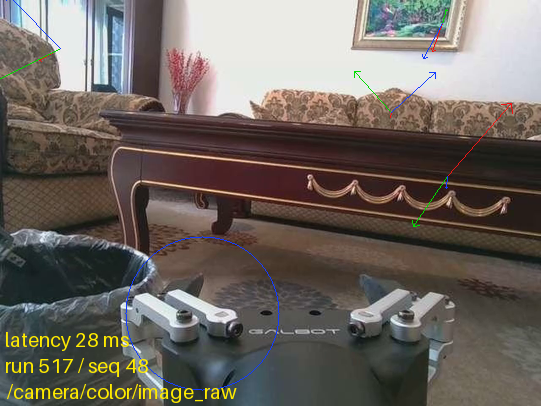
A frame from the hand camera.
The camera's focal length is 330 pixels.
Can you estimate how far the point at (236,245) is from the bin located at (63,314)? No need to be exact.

1.2 meters

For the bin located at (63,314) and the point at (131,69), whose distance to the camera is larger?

the point at (131,69)

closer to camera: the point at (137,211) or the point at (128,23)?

the point at (137,211)

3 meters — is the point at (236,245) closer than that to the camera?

yes

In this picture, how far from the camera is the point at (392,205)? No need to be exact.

0.8 meters

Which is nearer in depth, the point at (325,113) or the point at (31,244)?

the point at (31,244)

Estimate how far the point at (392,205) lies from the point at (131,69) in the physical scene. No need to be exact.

2.8 meters

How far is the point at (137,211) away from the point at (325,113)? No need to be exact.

1.8 meters

